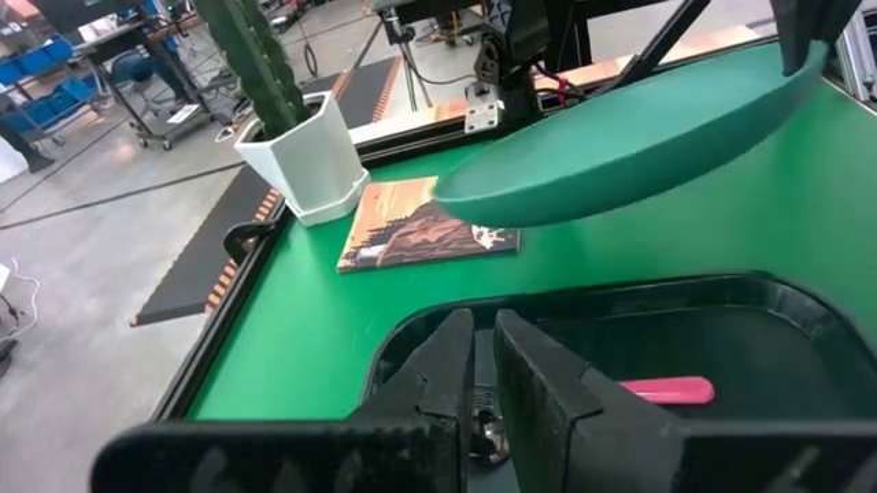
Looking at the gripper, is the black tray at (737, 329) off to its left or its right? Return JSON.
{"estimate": "right"}
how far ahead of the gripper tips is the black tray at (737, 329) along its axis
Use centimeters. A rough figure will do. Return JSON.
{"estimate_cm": 19}
